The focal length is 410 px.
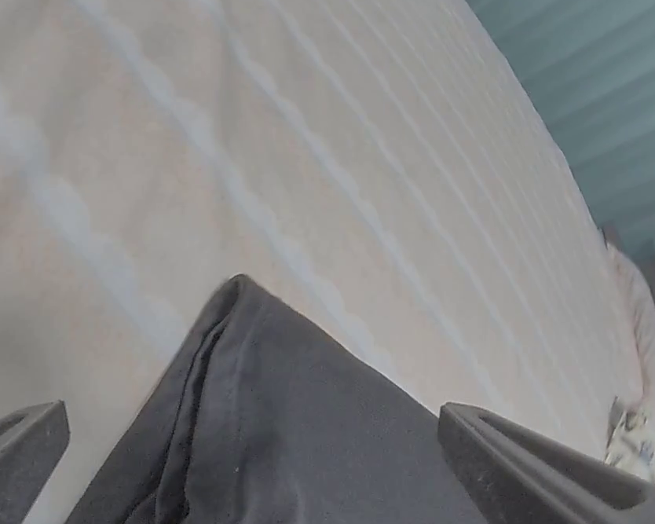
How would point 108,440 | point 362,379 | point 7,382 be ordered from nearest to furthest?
point 7,382 → point 108,440 → point 362,379

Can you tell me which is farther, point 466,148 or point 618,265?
point 618,265

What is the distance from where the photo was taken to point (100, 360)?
127 millimetres

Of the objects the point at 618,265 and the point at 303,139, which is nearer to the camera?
the point at 303,139

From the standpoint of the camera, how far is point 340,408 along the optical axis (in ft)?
0.632

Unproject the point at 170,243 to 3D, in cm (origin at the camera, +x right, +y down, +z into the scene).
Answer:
(-6.4, -0.7, 15.9)

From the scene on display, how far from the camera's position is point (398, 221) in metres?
0.303

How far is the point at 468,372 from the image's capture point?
1.053 ft

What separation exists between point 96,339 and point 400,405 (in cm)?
16.5

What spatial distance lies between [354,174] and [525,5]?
1442 millimetres

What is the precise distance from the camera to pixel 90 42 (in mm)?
150

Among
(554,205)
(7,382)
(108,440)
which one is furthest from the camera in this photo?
(554,205)

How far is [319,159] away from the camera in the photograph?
25.3cm

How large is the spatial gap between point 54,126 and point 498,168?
1.846 feet

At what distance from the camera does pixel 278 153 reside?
0.226m

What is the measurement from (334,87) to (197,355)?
23.0cm

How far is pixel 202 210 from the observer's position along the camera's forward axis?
6.93 inches

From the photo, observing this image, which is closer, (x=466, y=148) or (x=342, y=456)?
(x=342, y=456)

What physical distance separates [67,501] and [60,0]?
211 mm

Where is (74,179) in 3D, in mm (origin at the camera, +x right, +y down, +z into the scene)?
(-95, -30, 133)

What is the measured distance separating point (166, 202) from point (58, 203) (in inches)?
1.82

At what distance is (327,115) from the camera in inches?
10.91

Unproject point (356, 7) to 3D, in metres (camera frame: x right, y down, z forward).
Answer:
(0.040, -0.271, 0.394)
